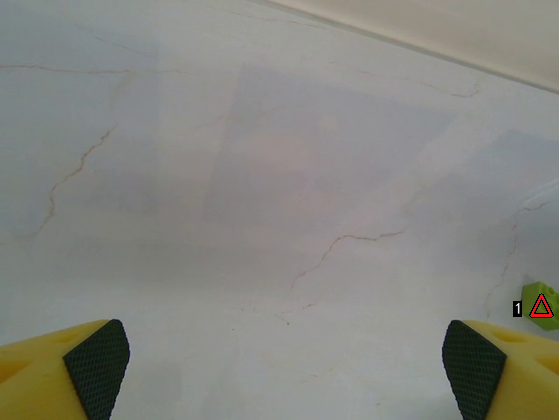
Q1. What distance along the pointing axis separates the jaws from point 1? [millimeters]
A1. 175

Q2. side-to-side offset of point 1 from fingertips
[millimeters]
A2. right: 237

